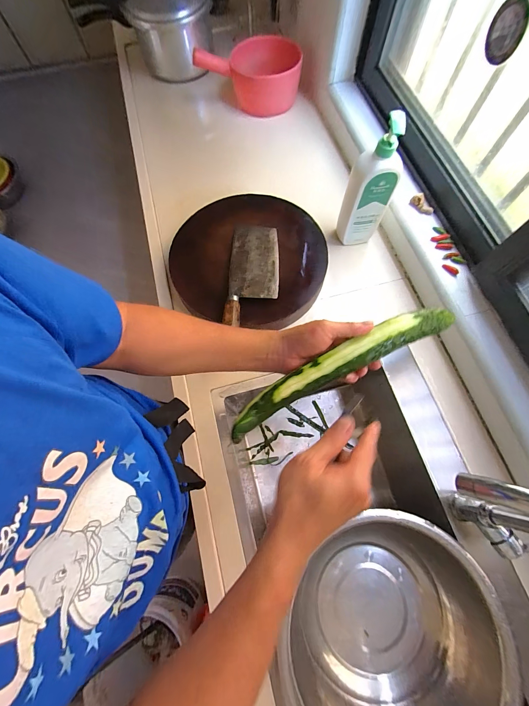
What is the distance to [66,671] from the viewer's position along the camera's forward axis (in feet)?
0.680

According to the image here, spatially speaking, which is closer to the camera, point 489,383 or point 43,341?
point 43,341

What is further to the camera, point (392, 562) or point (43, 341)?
point (392, 562)

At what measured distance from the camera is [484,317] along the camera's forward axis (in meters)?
0.563

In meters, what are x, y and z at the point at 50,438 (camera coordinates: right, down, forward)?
(-0.153, 0.061, 0.201)

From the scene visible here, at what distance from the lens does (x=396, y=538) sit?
58.1cm

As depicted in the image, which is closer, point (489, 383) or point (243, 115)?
point (489, 383)

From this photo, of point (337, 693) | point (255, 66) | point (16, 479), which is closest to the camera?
point (16, 479)

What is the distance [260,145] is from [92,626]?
4.159ft

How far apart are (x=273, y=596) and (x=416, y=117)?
93.7 cm

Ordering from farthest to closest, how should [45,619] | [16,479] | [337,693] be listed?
1. [337,693]
2. [45,619]
3. [16,479]

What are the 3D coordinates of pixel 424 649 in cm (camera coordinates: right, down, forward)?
(29.8, 55.0, 52.3)

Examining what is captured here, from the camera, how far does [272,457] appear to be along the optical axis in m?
0.740

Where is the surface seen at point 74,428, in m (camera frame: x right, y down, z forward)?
(-0.149, 0.060, 0.221)

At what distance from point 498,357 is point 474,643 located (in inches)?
19.95

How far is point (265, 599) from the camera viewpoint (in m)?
0.232

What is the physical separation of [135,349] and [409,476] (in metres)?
0.820

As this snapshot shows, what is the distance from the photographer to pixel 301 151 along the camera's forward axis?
0.994 meters

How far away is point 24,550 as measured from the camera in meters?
0.190

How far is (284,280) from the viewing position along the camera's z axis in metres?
0.618

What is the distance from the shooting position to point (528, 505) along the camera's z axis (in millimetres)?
252

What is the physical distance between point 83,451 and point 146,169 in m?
0.791

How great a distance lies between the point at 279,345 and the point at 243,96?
94.1 centimetres
